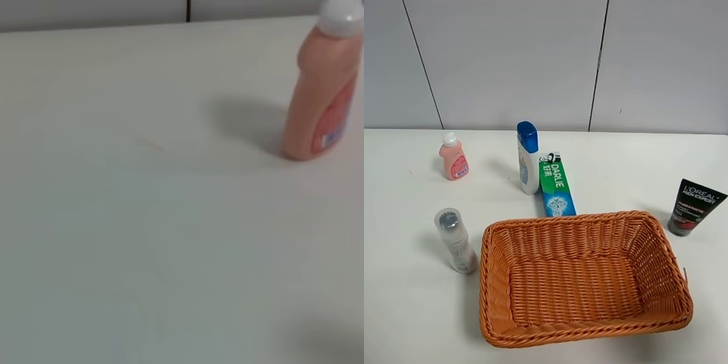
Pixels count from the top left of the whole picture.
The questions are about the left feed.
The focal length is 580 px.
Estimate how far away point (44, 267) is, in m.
0.460
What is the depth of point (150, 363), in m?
0.397
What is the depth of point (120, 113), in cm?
58.5
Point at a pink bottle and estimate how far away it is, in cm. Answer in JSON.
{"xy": [322, 90], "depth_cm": 45.9}
